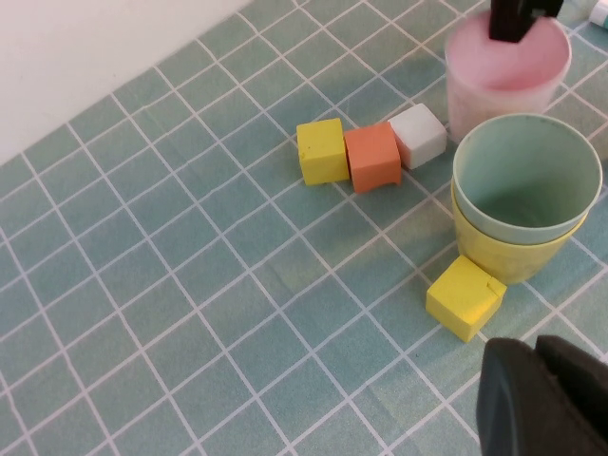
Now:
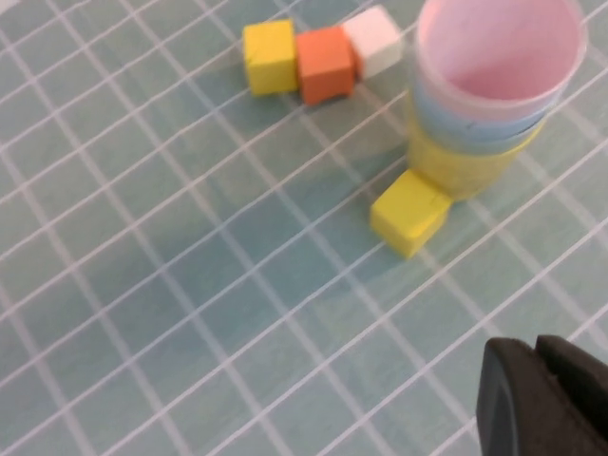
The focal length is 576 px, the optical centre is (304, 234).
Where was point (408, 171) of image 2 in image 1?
[462, 256]
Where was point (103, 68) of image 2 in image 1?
[167, 165]
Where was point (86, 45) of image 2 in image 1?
[153, 143]
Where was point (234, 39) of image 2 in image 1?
[287, 135]
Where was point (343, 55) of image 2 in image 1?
[391, 150]
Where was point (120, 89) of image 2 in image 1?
[184, 183]
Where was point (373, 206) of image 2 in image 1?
[428, 290]
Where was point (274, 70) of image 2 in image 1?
[327, 163]
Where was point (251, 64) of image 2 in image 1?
[304, 159]
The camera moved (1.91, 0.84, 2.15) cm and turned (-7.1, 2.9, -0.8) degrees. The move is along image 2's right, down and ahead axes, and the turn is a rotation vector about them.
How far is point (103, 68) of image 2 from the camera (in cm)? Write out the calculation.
In image 1: (167, 165)
Lens distortion: small
Corrected for the turn = (167, 165) rotated by (7.1, -2.9, 0.8) degrees = (134, 87)
Parallax in x = 134 − 103 = 31 px
Pixels from centre = 134 − 304 = -170 px
Depth = (focal length × move right − pixels from centre × move ahead) / parallax = (576 × 1.91 − (-170) × 2.15) / 31 = (1100.16 − (-365.5)) / 31 = 1465.66 / 31 = 47.3 cm
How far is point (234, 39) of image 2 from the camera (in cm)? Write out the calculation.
In image 1: (287, 135)
Lens distortion: small
Corrected for the turn = (287, 135) rotated by (7.1, -2.9, 0.8) degrees = (259, 59)
Parallax in x = 259 − 234 = 25 px
Pixels from centre = 259 − 304 = -45 px
Depth = (focal length × move right − pixels from centre × move ahead) / parallax = (576 × 1.91 − (-45) × 2.15) / 25 = (1100.16 − (-96.75)) / 25 = 1196.91 / 25 = 47.9 cm
